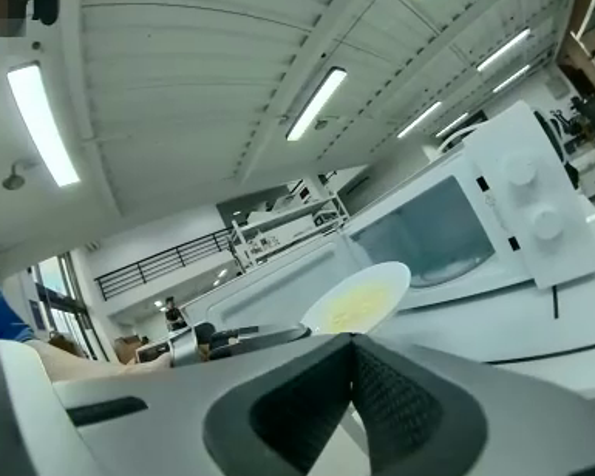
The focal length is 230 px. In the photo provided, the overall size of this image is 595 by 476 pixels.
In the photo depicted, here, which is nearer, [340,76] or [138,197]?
[340,76]

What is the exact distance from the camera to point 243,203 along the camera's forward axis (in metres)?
4.219

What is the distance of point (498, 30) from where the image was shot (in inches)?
77.00

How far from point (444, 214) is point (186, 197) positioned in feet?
12.263

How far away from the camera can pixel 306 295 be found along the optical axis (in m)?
0.460

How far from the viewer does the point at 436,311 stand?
384mm

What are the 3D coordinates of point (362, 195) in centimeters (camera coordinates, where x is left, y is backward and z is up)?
(-121.5, -424.5, 80.9)

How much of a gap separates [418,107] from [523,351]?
4.798 metres

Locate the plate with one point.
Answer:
(359, 295)

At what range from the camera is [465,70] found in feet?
9.501

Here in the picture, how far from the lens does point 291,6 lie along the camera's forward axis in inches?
56.05

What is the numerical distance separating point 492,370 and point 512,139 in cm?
27.2

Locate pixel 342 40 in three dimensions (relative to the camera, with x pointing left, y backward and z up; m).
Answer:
(-0.375, -1.932, 2.052)

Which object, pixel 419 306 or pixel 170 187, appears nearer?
pixel 419 306

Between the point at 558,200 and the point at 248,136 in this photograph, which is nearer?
the point at 558,200

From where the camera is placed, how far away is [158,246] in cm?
387.9

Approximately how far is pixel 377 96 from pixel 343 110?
24.73 inches

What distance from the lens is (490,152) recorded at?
209 millimetres
